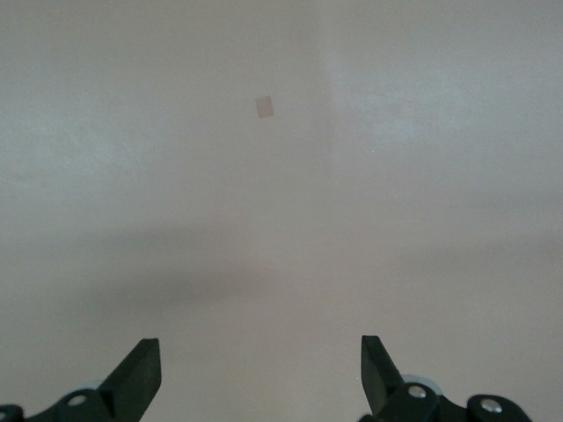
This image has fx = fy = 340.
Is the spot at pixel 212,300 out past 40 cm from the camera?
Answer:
yes
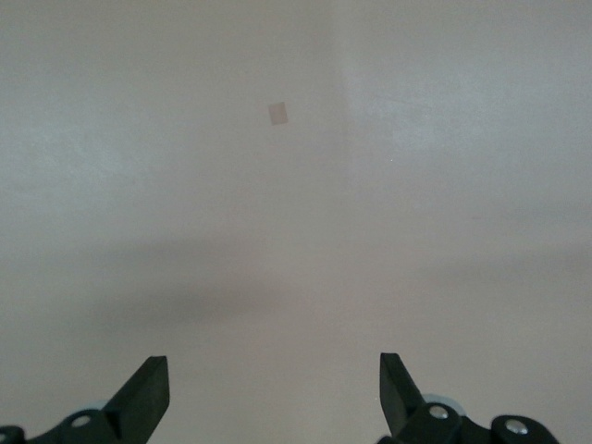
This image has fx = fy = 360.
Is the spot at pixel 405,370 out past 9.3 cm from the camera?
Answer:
yes
